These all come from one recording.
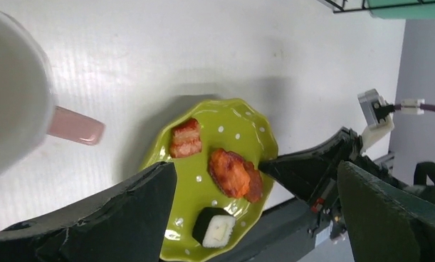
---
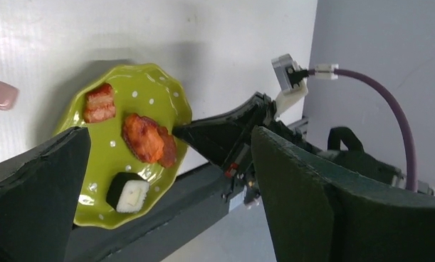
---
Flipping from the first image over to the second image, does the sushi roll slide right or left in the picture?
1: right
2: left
2
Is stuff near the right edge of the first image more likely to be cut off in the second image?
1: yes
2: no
2
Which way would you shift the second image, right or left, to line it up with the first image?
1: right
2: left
1
